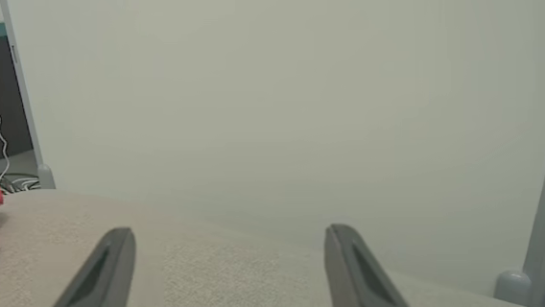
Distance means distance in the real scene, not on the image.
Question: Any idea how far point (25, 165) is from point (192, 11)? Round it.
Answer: Roughly 1.36 metres

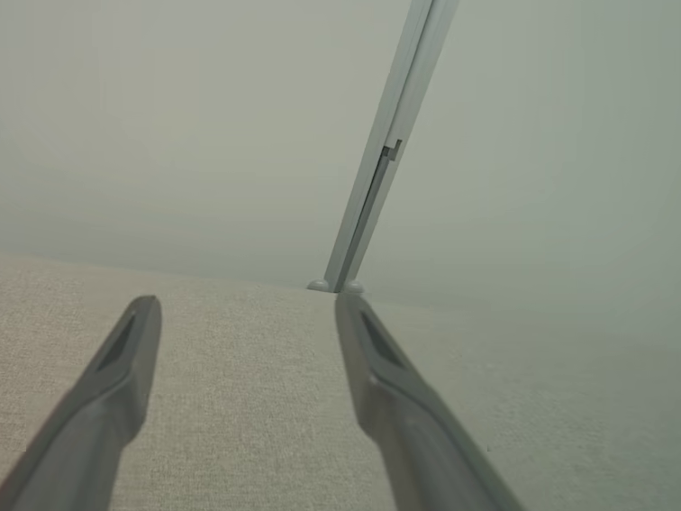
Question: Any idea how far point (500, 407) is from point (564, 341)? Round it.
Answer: Roughly 0.23 metres

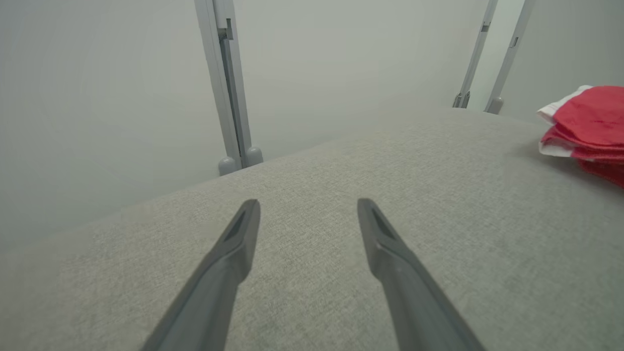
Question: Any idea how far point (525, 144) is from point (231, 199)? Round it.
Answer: Roughly 0.42 metres

